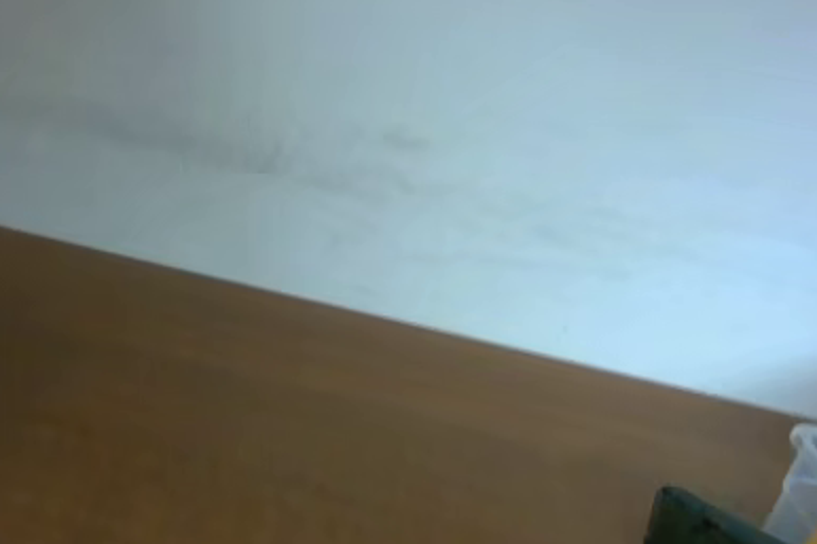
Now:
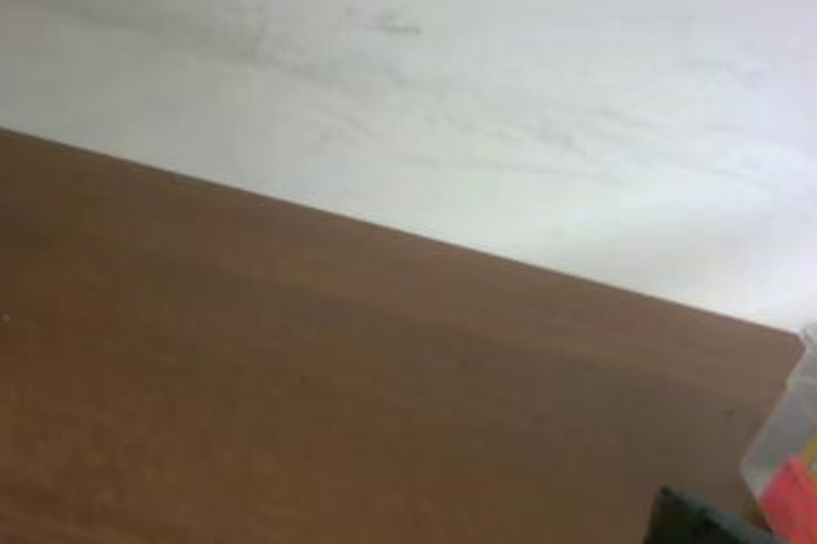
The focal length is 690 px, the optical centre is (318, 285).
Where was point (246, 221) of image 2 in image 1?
[266, 321]
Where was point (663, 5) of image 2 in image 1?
[648, 118]
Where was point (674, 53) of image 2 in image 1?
[661, 161]
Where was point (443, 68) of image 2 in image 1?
[446, 177]
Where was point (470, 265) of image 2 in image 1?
[479, 358]
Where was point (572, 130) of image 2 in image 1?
[570, 230]
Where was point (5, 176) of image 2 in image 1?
[43, 285]
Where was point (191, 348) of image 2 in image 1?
[216, 454]
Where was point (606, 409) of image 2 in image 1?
[611, 505]
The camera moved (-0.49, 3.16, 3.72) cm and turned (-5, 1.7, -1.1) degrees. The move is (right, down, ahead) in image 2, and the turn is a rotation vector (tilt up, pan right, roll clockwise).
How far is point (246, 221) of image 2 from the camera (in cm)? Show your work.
Same point in image 1: (266, 321)
Lens distortion: small
Without the rotation = (266, 321) rotated by (5, -1.7, 1.1) degrees = (245, 260)
Parallax in y = 260 − 221 = 39 px
Pixels from centre = 260 − 285 = -25 px
Depth = (focal length × move down − pixels from centre × move ahead) / parallax = (690 × 3.16 − (-25) × 3.72) / 39 = (2180.4 − (-93)) / 39 = 2273.4 / 39 = 58.3 cm
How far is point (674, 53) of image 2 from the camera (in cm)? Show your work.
Same point in image 1: (661, 161)
Lens distortion: small
Without the rotation = (661, 161) rotated by (5, -1.7, 1.1) degrees = (645, 106)
Parallax in y = 106 − 53 = 53 px
Pixels from centre = 106 − 285 = -179 px
Depth = (focal length × move down − pixels from centre × move ahead) / parallax = (690 × 3.16 − (-179) × 3.72) / 53 = (2180.4 − (-665.88)) / 53 = 2846.28 / 53 = 53.7 cm
